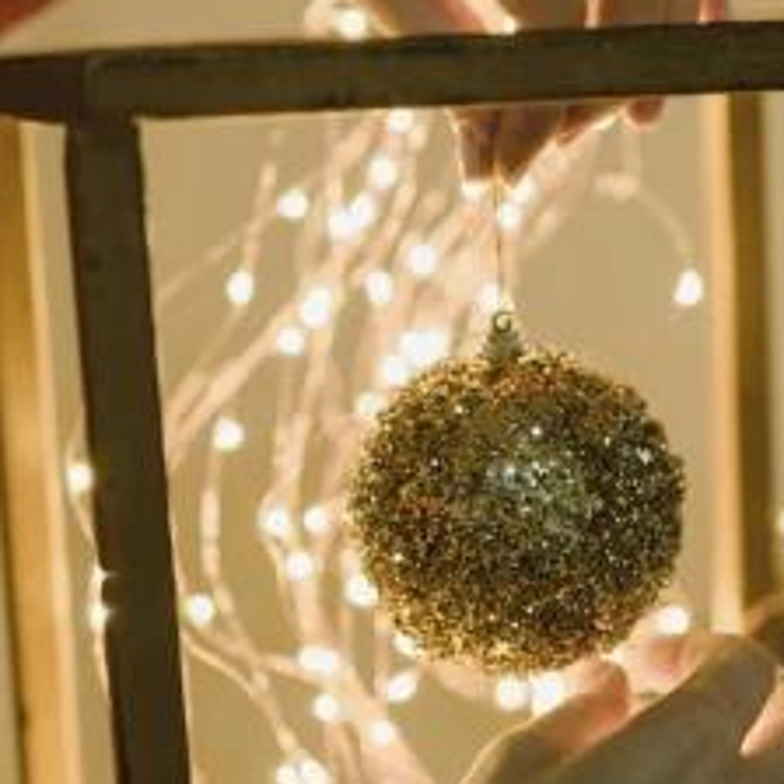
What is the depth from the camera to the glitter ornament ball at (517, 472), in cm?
61.3
